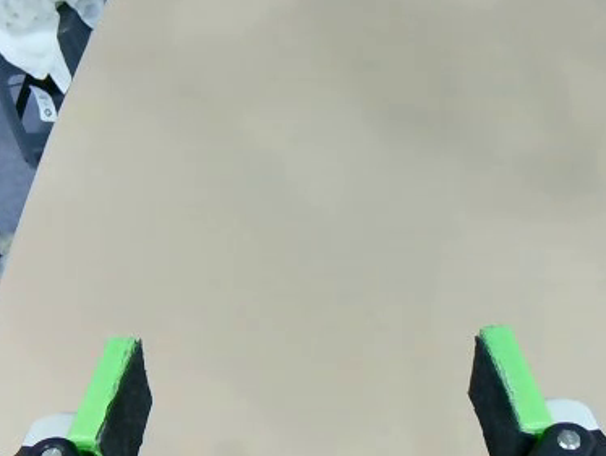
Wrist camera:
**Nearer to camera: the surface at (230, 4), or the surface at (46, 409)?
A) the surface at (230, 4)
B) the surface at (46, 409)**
B

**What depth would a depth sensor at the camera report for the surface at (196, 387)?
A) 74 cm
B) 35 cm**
B

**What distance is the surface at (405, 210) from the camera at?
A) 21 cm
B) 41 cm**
B

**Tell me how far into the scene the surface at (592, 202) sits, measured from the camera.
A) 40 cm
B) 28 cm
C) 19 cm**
A

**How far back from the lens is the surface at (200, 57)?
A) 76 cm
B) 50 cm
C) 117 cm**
B

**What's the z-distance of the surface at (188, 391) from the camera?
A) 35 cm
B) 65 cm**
A

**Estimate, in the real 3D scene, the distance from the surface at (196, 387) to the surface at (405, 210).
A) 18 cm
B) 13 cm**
A

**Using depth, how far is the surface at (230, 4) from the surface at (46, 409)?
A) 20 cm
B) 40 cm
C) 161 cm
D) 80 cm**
B

